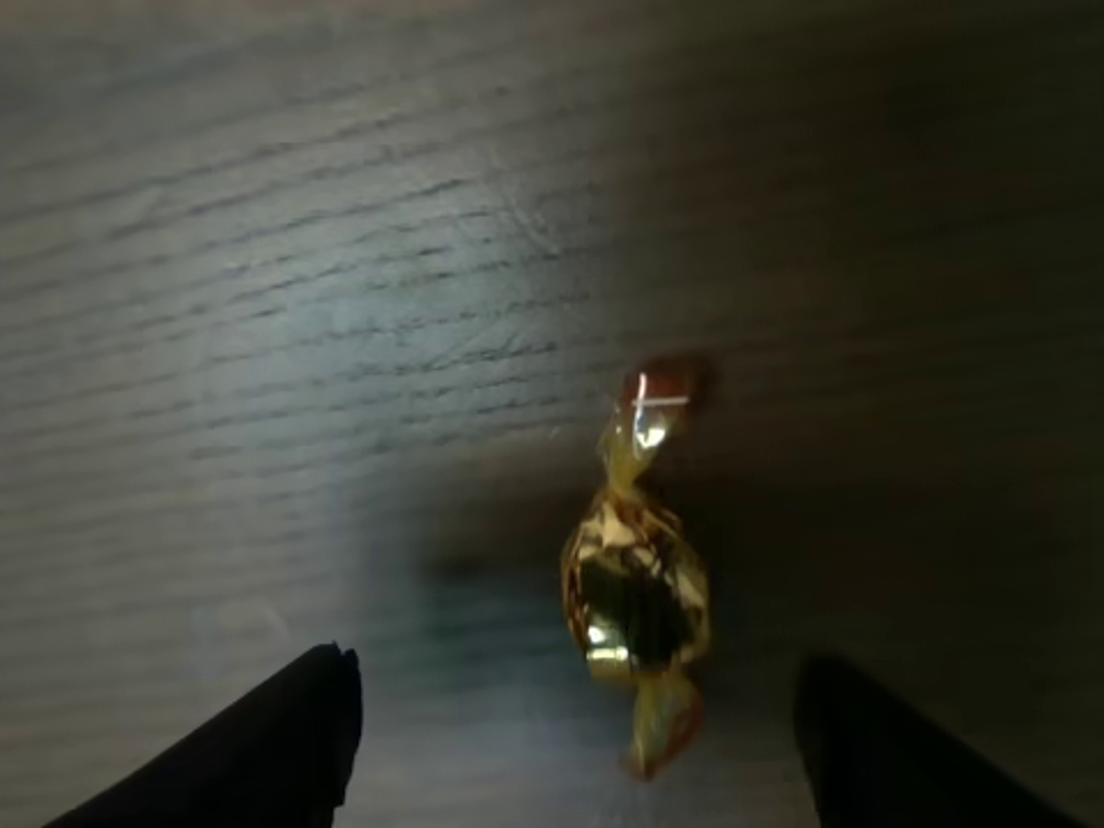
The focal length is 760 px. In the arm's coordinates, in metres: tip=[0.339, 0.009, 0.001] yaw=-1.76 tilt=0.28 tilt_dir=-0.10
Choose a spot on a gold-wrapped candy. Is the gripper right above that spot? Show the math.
Gold-wrapped candy: pixel (638, 573)
Spot straight below the gripper: (590, 643)
Offset right in the image ≈ 0.005 m
Offset up in the image ≈ 0.009 m
Image right, in the arm's axes = (cos(yaw), sin(yaw)) = (cos(-1.76), sin(-1.76)) = (-0.188, -0.982)
Image up, in the arm's axes = (-sin(yaw), cos(yaw)) = (0.982, -0.188)
Move = offset right × image right + offset up × image up = 0.005 × (-0.188, -0.982) + 0.009 × (0.982, -0.188) = (0.008, -0.007) m
Target = tip + move = (0.339, 0.009) + (0.008, -0.007) = (0.347, 0.002) m
Distance to move = √(0.008² + (-0.007)²) = 0.011 m
Lined up (within 0.02 m)? 0.011 < 0.02, so yes
